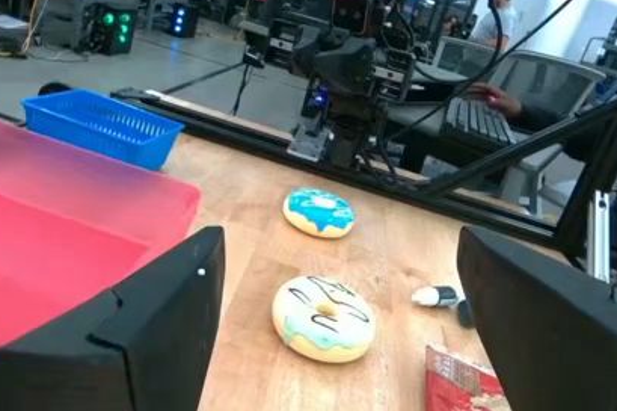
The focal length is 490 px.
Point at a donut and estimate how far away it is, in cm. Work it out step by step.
Position in the image: (323, 318)
Endpoints: (277, 296), (370, 343)
Apparent size = √((370 − 277)² + (343 − 296)²) = 104 px
Physical size ≈ 7.8 cm
Distance from the camera = focal length × physical size ÷ apparent size = 490 × 7.8 ÷ 104 = 36.8 cm
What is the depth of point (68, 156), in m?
0.436
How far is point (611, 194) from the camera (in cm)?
69.4
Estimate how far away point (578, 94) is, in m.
1.730
